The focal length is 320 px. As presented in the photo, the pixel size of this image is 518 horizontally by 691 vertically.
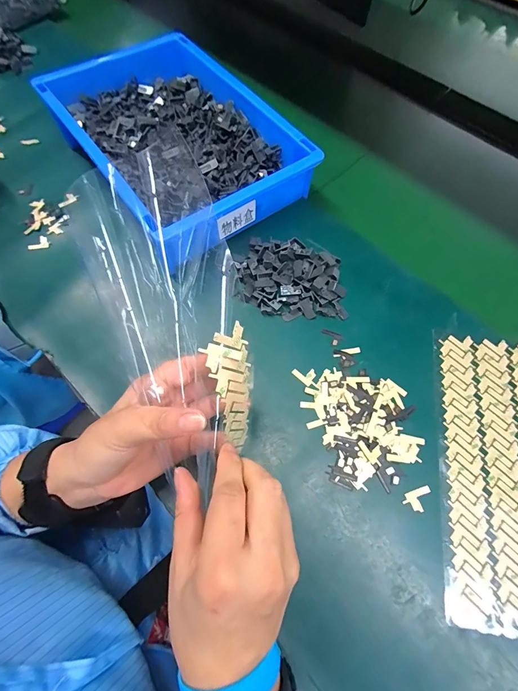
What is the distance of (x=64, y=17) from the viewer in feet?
1.952

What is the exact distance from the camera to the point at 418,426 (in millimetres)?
291

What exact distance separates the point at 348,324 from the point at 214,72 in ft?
1.230

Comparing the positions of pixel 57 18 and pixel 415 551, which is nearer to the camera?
pixel 415 551

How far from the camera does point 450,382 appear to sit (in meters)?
0.306

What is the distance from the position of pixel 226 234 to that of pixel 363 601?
0.367 meters

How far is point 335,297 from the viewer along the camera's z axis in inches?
13.24

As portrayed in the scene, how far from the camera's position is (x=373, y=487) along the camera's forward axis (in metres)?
0.272

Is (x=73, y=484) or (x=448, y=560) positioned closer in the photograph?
(x=73, y=484)

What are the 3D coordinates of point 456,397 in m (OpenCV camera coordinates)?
(0.190, 0.050, 0.299)

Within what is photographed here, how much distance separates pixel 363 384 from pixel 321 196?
0.827ft

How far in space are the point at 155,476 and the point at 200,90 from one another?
49.3 cm

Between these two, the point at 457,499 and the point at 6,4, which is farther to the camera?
the point at 6,4

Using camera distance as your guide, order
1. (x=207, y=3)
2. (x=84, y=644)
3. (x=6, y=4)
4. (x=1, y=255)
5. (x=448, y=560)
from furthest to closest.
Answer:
1. (x=207, y=3)
2. (x=6, y=4)
3. (x=1, y=255)
4. (x=448, y=560)
5. (x=84, y=644)

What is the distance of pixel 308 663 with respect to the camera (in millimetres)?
228

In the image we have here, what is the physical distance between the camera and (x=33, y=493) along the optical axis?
0.222m

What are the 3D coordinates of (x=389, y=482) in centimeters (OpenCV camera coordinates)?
(11.5, 12.0, 27.4)

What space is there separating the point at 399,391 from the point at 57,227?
0.435 m

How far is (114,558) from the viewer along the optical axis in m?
0.307

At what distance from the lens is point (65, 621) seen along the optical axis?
7.69 inches

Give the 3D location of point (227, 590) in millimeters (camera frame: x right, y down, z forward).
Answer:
(-14, 115, 147)

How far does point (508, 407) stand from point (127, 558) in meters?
0.397

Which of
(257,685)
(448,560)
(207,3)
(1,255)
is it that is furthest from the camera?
(207,3)
